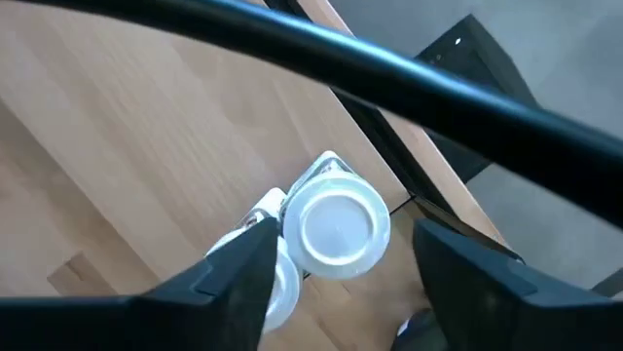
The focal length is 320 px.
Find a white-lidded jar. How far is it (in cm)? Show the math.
Pixel: (334, 209)
Opposite edges: (298, 264), (370, 184)
Span in pixels = √((370 - 298)² + (264 - 184)²) = 108 px
True span ≈ 4.6 cm
Distance = focal length · true span / span in pixels = 320 · 4.6 / 108 = 13.6 cm
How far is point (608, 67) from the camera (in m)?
1.05
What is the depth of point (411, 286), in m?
0.29
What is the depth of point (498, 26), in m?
1.03
